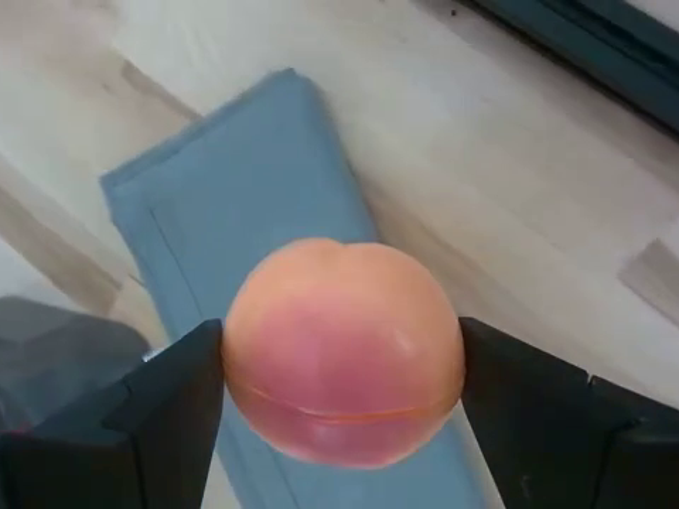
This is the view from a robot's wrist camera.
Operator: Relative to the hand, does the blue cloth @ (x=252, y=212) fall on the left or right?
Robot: left
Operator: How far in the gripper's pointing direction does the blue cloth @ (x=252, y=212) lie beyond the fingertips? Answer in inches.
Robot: 3.9
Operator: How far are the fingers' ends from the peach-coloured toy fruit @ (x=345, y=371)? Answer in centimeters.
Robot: 2.7
